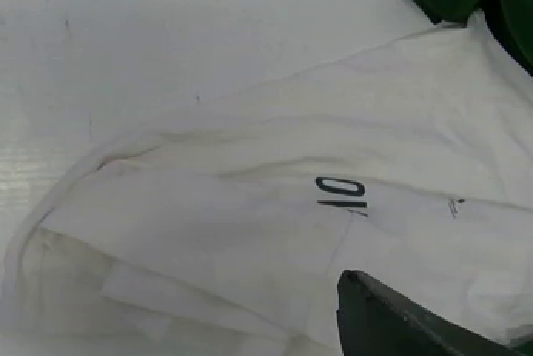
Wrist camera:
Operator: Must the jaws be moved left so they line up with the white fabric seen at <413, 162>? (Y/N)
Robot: N
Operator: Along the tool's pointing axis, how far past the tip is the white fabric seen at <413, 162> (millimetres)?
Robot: 184
